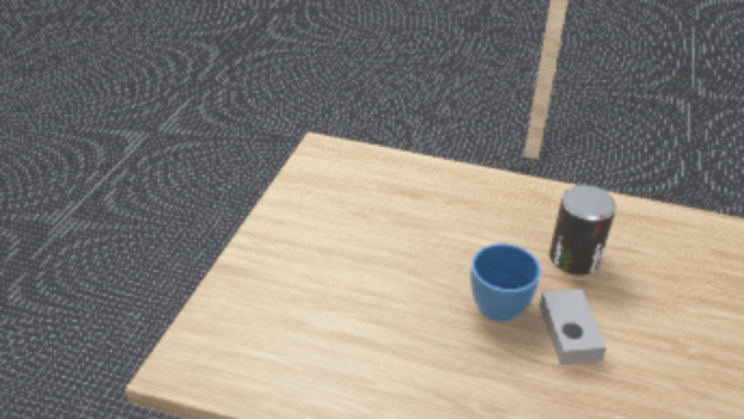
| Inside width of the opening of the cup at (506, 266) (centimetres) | 8 cm |
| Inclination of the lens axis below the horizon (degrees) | 39 degrees |
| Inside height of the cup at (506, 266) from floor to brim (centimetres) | 7 cm |
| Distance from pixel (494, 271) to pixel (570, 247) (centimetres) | 11 cm |
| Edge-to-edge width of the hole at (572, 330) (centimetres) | 3 cm |
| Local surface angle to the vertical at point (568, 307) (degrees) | 90 degrees |
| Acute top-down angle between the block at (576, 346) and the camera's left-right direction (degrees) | 85 degrees |
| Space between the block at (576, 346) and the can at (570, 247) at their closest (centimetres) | 5 cm |
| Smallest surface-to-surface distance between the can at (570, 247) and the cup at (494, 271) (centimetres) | 7 cm |
